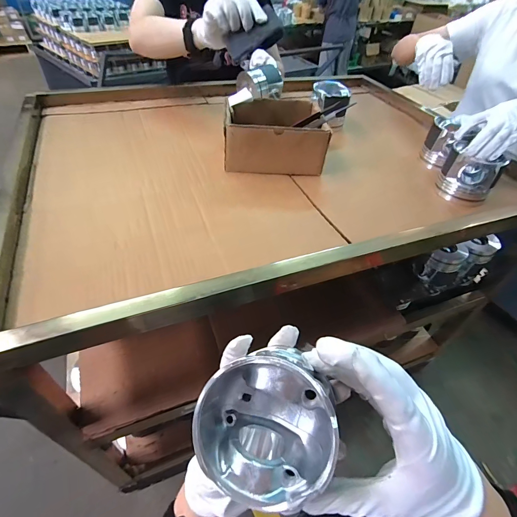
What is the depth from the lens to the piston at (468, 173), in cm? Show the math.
Opposite edges: (441, 168), (497, 181)
Physical size parallel to the image plane ≈ 10.9 cm
Size in pixels = sqrt((497 - 441)^2 + (181 - 168)^2) = 57 px
Focal length ≈ 320 px
Depth = focal length * physical size / size in pixels = 320 * 10.9 / 57 = 61.2 cm
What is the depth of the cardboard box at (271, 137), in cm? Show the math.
Opposite edges: (223, 136), (331, 136)
Physical size parallel to the image plane ≈ 22.3 cm
Size in pixels = 331 - 223 = 108 px
Depth = focal length * physical size / size in pixels = 320 * 22.3 / 108 = 66.1 cm
